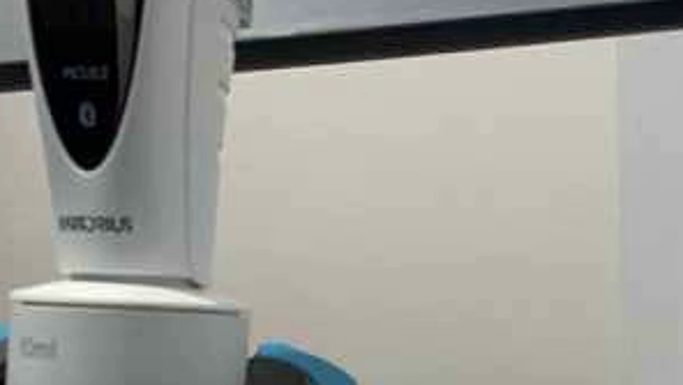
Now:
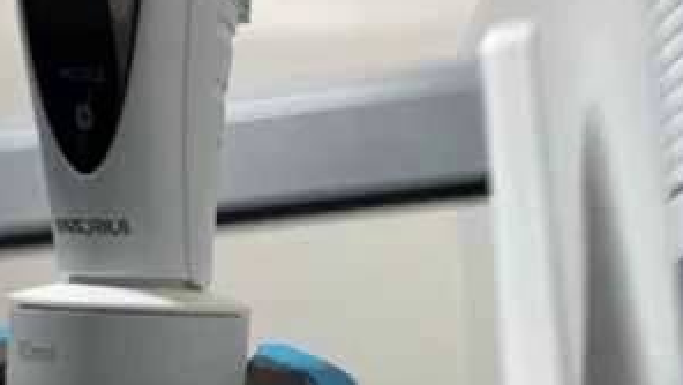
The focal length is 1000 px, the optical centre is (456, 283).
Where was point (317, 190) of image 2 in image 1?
[508, 5]
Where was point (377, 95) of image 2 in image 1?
out of view
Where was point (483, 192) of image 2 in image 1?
out of view
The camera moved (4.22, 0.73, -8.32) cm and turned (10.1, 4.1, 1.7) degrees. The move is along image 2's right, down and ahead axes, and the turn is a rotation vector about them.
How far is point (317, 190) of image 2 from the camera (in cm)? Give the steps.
Same point in image 1: (508, 5)
Lens distortion: small
Without the rotation = (508, 5) rotated by (-10.1, -4.1, -1.7) degrees = (430, 188)
Parallax in x = 430 - 317 = 113 px
Pixels from centre = 430 - 456 = -26 px
Depth = (focal length · move right - pixels from centre · move ahead) / parallax = (1000 · 4.22 - (-26) · (-8.32)) / 113 = (4220 - 216.32) / 113 = 4003.68 / 113 = 35.4 cm
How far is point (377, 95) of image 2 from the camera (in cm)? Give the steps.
Same point in image 1: out of view, so can't triangulate
Depth by eye ≈ 36.6 cm
